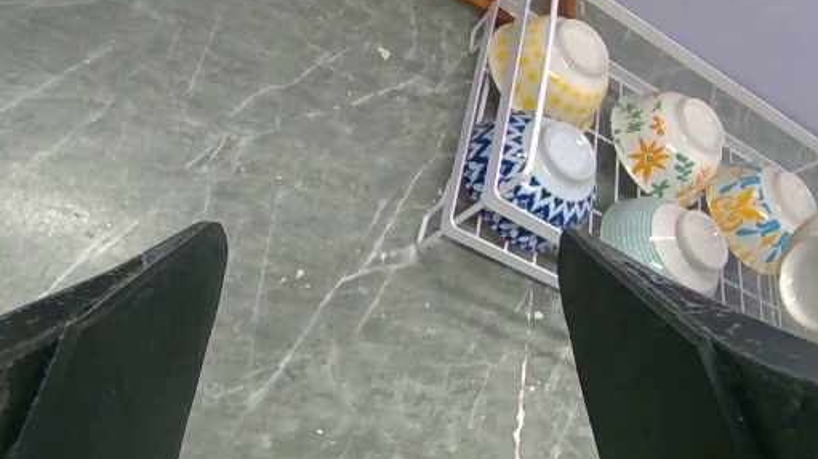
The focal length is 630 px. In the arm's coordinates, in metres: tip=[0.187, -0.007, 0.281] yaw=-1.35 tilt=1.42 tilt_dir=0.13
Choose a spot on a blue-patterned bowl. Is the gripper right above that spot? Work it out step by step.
Blue-patterned bowl: pixel (559, 191)
Spot straight below the gripper: (166, 403)
Offset right in the picture ~ 0.226 m
Offset up in the picture ~ 0.151 m
Picture right, in the arm's axes = (cos(yaw), sin(yaw)) = (cos(-1.35), sin(-1.35)) = (0.219, -0.976)
Picture up, in the arm's axes = (-sin(yaw), cos(yaw)) = (0.976, 0.219)
Move = offset right * picture right + offset up * picture up = 0.226 * (0.219, -0.976) + 0.151 * (0.976, 0.219) = (0.197, -0.188) m
Target = tip + move = (0.187, -0.007) + (0.197, -0.188) = (0.384, -0.195) m
Length of the move = sqrt(0.197**2 + (-0.188)**2) = 0.272 m
Lined up (within 0.02 m)? 0.272 >= 0.02, so no
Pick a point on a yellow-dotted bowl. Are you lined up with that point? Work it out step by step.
Yellow-dotted bowl: pixel (580, 59)
Spot straight below the gripper: (166, 403)
Offset right in the picture ~ 0.262 m
Offset up in the picture ~ 0.281 m
Picture right, in the arm's axes = (cos(yaw), sin(yaw)) = (cos(-1.35), sin(-1.35)) = (0.219, -0.976)
Picture up, in the arm's axes = (-sin(yaw), cos(yaw)) = (0.976, 0.219)
Move = offset right * picture right + offset up * picture up = 0.262 * (0.219, -0.976) + 0.281 * (0.976, 0.219) = (0.332, -0.194) m
Target = tip + move = (0.187, -0.007) + (0.332, -0.194) = (0.519, -0.201) m
Length of the move = sqrt(0.332**2 + (-0.194)**2) = 0.385 m
Lined up (within 0.02 m)? 0.385 >= 0.02, so no
